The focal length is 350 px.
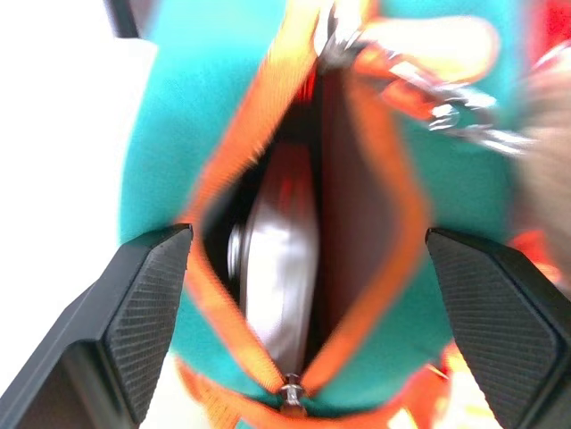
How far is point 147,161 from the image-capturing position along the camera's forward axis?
0.282ft

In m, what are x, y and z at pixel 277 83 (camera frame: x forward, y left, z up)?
(0.082, 0.002, 0.031)

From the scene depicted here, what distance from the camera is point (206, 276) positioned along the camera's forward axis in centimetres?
10.9

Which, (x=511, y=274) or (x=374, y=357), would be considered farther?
(x=374, y=357)

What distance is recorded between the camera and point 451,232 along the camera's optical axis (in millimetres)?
90

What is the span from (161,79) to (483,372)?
100 mm

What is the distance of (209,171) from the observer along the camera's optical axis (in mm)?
90

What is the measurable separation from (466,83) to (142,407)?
0.10 m

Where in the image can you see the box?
(281, 269)

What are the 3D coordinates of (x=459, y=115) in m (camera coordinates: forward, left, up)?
(0.075, -0.038, 0.022)

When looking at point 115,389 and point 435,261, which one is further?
point 435,261

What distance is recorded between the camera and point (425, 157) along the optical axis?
82 millimetres

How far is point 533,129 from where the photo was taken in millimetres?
73

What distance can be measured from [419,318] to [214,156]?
75mm

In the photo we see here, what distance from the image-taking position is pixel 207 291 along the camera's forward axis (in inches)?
4.36

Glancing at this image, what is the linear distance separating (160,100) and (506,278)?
8.5 centimetres

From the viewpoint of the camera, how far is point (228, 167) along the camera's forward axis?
92 mm
